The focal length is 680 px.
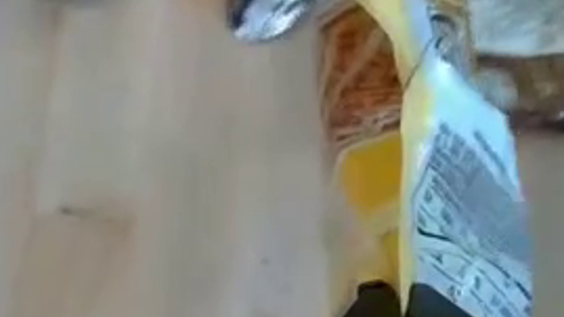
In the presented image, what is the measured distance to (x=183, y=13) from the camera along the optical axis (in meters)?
0.304

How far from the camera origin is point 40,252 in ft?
0.946

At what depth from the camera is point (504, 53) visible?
0.868 feet

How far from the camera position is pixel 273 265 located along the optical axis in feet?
0.900

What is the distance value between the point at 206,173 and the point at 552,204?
0.463 feet

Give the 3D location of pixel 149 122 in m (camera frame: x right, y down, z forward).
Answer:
(-0.054, -0.014, 0.295)

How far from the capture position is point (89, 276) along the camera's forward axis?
28.4 cm

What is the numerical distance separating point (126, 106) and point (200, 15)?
5.0 centimetres

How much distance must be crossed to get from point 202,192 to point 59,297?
0.234 feet

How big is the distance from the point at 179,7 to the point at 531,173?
0.165 metres

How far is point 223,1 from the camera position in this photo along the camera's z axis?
0.303m

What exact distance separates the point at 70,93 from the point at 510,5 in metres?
0.187

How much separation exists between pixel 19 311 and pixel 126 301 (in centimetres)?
4.4

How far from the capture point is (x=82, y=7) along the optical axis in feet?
1.019

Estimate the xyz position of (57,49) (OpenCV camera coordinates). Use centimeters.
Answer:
(-9.6, -4.6, 30.8)

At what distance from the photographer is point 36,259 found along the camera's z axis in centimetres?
28.8

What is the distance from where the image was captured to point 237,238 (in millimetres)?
279

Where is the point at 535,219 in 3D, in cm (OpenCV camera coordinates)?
(10.2, 2.4, 26.4)
